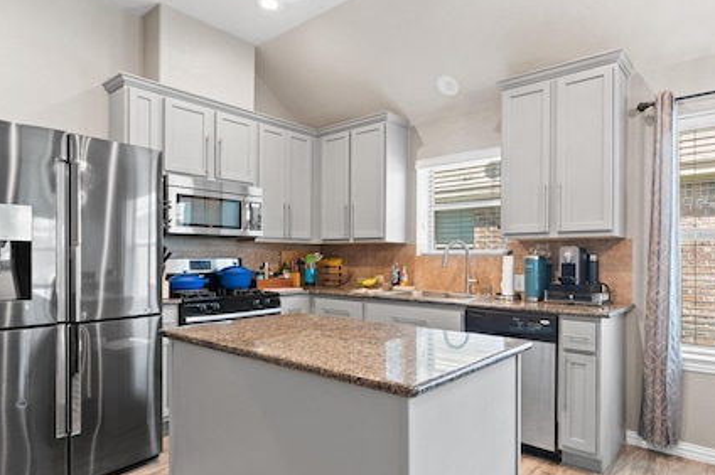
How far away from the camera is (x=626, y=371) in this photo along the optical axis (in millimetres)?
2915

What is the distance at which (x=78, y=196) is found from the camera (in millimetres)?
2734

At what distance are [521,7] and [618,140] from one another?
110cm

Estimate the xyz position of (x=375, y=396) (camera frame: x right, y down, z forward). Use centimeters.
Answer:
(5, 42, 121)

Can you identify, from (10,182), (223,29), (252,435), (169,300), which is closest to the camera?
(252,435)

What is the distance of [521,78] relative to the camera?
3189mm

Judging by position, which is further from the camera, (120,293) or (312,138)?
(312,138)

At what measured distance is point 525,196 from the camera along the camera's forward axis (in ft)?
10.4

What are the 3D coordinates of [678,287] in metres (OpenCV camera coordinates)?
(2.00, 0.31, 2.69)

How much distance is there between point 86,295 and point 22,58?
6.24ft

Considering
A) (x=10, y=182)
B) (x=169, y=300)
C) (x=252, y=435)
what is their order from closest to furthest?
(x=252, y=435), (x=10, y=182), (x=169, y=300)

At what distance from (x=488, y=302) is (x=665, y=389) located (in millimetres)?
1204

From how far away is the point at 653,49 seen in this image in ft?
9.33

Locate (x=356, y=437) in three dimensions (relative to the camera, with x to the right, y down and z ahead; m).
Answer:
(0.00, 0.54, 1.24)

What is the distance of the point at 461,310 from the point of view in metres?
3.11

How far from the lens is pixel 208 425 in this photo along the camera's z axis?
178cm

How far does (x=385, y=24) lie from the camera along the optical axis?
373 cm

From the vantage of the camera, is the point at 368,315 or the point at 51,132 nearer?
the point at 51,132

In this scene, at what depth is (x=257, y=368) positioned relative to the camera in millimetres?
1569

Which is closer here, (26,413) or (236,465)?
(236,465)

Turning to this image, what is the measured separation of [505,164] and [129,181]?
2403 millimetres

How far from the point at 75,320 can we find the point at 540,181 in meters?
2.89

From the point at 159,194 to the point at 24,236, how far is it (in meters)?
0.72
